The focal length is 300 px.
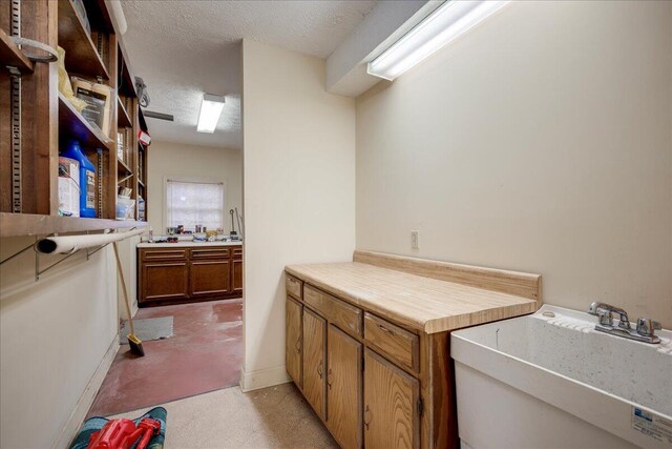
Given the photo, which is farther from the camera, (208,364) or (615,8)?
(208,364)

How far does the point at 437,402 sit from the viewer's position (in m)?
1.00

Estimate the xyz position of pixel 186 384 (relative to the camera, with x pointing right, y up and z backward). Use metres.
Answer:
(-1.12, -1.20, -2.26)

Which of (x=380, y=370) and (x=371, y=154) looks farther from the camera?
(x=371, y=154)

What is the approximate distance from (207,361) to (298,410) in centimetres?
113

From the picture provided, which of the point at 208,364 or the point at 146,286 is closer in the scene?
the point at 208,364

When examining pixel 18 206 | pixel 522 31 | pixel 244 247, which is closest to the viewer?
pixel 18 206

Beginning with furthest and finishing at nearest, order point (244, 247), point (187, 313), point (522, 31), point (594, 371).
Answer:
point (187, 313) > point (244, 247) > point (522, 31) > point (594, 371)

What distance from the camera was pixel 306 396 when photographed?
1.91 meters

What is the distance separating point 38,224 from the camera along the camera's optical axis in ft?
2.36

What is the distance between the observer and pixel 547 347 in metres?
1.16

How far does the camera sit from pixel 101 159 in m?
1.72

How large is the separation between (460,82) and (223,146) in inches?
182

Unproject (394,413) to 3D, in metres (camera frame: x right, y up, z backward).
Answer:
(0.22, -0.70, -1.12)

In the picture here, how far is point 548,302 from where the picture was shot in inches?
49.9

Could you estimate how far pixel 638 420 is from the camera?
0.63 m

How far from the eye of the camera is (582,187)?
1.17 metres

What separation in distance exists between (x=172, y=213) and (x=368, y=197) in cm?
408

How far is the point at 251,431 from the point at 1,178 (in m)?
1.67

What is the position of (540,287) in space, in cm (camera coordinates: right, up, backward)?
(87, -27, -129)

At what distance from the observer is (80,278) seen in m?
1.97

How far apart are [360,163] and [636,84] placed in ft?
5.69

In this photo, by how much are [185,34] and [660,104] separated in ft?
8.58
